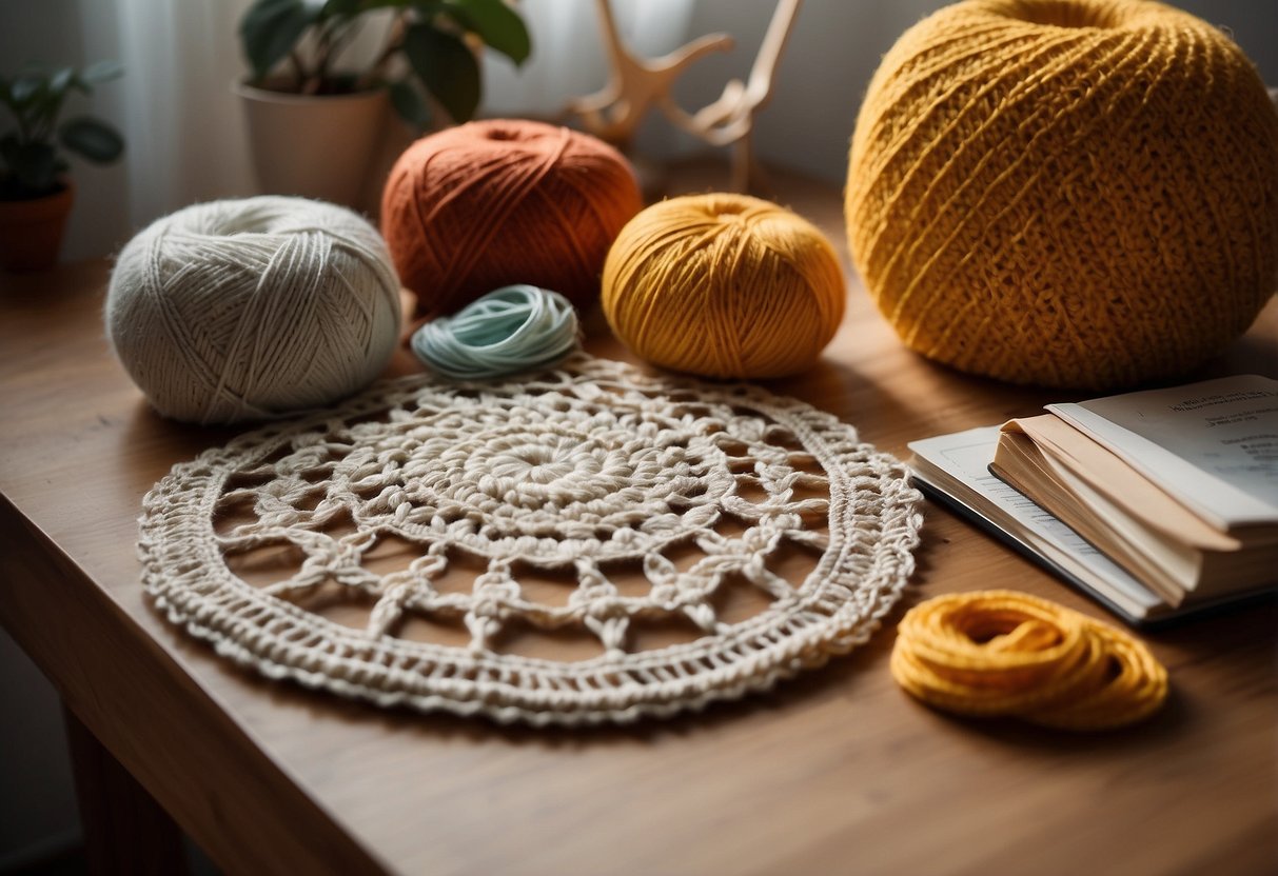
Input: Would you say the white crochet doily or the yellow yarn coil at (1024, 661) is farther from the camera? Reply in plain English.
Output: The white crochet doily is the farther one.
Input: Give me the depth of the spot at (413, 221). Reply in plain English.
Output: 84.5 centimetres from the camera.
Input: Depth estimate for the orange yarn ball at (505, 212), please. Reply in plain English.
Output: 83.0 centimetres.
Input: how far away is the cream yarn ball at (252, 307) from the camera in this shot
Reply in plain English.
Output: 73.5 centimetres or so.
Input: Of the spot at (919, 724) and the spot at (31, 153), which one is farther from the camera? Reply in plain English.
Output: Looks like the spot at (31, 153).
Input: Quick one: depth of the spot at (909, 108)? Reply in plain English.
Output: That's 77.1 centimetres.
